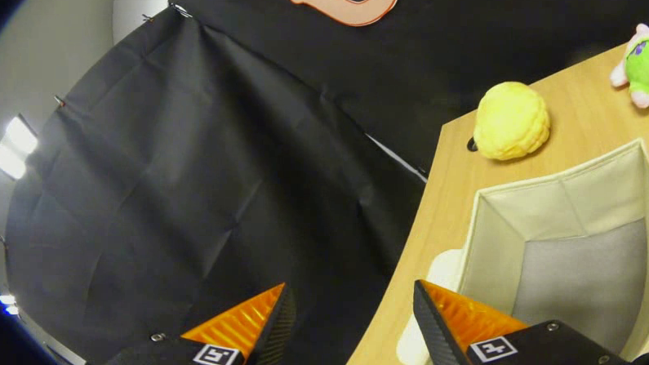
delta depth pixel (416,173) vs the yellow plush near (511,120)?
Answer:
~68.6 cm
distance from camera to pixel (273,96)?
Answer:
~89.8 cm
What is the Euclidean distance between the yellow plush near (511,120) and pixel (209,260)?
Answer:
~89.0 cm
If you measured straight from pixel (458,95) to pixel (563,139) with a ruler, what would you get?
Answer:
~41.8 cm
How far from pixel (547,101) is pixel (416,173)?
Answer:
~67.2 cm
